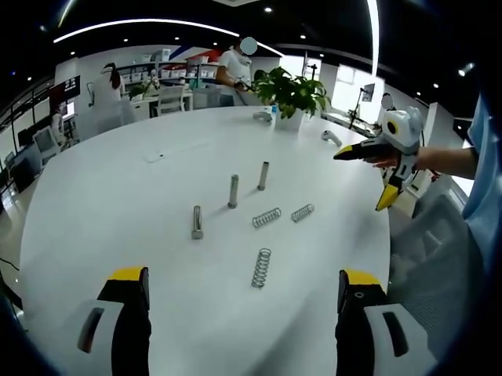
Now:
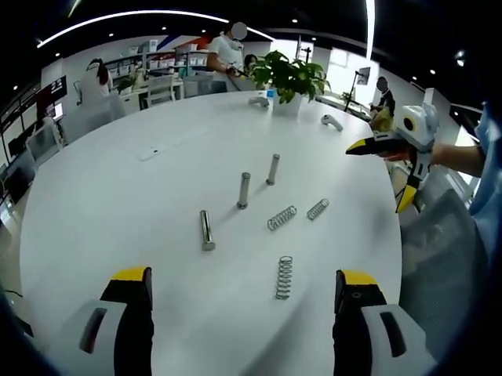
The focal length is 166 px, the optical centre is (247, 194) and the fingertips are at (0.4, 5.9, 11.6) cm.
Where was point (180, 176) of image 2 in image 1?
[181, 178]
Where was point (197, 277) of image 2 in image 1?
[183, 261]
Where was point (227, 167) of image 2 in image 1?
[224, 173]
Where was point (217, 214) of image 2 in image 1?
[208, 210]
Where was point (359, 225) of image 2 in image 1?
[343, 230]
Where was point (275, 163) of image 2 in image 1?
[265, 169]
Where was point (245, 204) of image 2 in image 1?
[234, 204]
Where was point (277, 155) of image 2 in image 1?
[267, 162]
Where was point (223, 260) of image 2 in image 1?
[210, 250]
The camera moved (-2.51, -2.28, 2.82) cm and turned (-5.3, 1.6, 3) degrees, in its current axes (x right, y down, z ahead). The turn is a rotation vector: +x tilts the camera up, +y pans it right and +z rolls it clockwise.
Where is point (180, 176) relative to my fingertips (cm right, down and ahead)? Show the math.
Same point in image 1: (181, 178)
Lens distortion: small
Without the rotation = (181, 178) rotated by (5.3, -1.6, -3) degrees = (174, 166)
Parallax in y = 166 - 176 = -10 px
Pixels from centre = 166 - 194 = -28 px
Depth = (focal length * move down - pixels from centre * move ahead) / parallax = (166 * (-2.28) - (-28) * 2.82) / (-10) = (-378.48 - (-78.96)) / (-10) = -299.52 / (-10) = 30.0 cm
Right of the camera ~ -12.7 cm
Down from the camera ~ -3.4 cm
Offset = (right, down, depth) - fingertips = (-12.7, -3.4, 30.0) - (0.4, 5.9, 11.6) = (-13.1, -9.3, 18.4) cm
Between the fingers? no
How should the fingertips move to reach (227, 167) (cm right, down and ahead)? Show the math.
Same point in image 1: (224, 173)
Lens distortion: small
Without the rotation = (224, 173) rotated by (5.3, -1.6, -3) degrees = (217, 158)
Parallax in x = 217 - 227 = -10 px
Pixels from centre = 217 - 247 = -30 px
Depth = (focal length * move right - pixels from centre * move ahead) / parallax = (166 * (-2.51) - (-30) * 2.82) / (-10) = (-416.66 - (-84.6)) / (-10) = -332.06 / (-10) = 33.2 cm
Right of the camera ~ -3.9 cm
Down from the camera ~ -5.6 cm
Offset = (right, down, depth) - fingertips = (-3.9, -5.6, 33.2) - (0.4, 5.9, 11.6) = (-4.3, -11.5, 21.6) cm
Between the fingers? no
